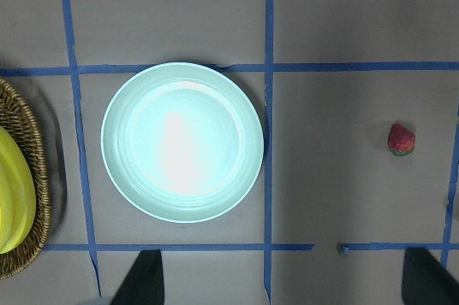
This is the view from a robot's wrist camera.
[INFO] L/R of the plate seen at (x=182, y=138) w.r.t. gripper: left
[INFO] the plate z distance from camera (centimeters): 49.7
